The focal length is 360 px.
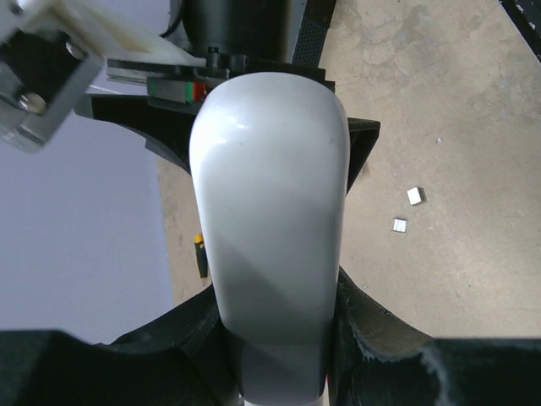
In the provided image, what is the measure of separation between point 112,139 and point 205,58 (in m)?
0.81

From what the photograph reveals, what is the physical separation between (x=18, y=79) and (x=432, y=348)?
0.12 metres

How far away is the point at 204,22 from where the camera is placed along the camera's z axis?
15.5cm

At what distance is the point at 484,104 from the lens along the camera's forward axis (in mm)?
295

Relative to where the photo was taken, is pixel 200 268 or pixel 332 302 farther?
pixel 200 268

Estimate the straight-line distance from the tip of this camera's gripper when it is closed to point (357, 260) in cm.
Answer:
25.9

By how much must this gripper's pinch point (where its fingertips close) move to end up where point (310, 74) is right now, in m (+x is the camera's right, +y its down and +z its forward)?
(0.012, -0.088, 0.026)

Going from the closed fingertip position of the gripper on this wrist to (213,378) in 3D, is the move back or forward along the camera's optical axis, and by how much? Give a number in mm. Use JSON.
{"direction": "back", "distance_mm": 59}

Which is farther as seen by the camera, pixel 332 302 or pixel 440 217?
pixel 440 217

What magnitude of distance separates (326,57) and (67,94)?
0.39 meters

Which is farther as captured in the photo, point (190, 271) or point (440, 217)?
point (190, 271)

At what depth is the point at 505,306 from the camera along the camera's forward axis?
0.27m

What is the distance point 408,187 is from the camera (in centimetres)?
34.7

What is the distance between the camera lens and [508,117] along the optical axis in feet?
0.92

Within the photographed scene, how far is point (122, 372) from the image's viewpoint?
1.87 inches

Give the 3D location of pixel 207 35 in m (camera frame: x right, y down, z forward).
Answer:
(-0.026, -0.070, 0.156)

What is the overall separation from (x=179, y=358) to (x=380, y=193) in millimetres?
335

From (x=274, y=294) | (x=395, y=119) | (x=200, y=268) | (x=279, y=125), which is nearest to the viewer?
(x=279, y=125)

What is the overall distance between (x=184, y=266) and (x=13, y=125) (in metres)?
0.62

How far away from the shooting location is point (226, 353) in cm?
10.0

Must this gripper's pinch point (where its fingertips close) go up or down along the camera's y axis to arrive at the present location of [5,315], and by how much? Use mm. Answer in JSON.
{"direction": "down", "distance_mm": 151}

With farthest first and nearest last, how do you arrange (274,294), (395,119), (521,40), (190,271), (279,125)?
(190,271) > (395,119) > (521,40) > (274,294) > (279,125)

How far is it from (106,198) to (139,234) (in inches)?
4.04

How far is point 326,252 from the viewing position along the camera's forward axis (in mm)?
75

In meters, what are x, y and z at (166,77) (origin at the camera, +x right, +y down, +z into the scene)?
(-0.039, -0.048, 0.142)

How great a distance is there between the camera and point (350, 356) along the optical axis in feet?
0.23

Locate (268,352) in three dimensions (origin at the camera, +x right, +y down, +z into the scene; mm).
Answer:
(0, 39, 95)
